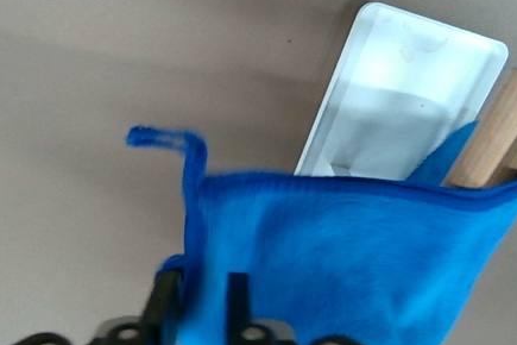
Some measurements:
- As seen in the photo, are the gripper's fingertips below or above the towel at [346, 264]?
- below
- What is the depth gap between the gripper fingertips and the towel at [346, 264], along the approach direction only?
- 0.017 m
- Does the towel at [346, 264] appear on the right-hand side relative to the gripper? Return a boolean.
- true
